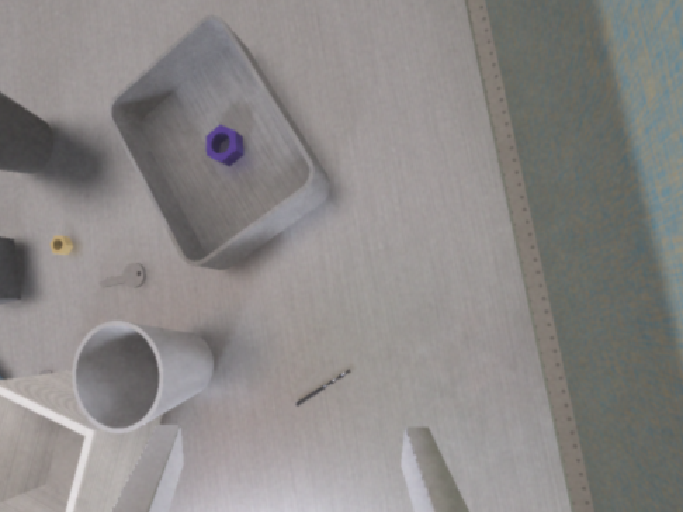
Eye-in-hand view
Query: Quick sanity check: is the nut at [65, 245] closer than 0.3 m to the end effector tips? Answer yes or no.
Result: no
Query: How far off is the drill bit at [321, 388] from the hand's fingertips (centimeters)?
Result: roughly 24.5 cm
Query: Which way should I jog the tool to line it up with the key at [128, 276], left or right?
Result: left
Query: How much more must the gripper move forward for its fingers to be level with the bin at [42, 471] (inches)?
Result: roughly 10.0 in
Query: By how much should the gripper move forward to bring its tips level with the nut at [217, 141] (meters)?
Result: roughly 0.308 m
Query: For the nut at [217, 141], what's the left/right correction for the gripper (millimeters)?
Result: left by 62 mm
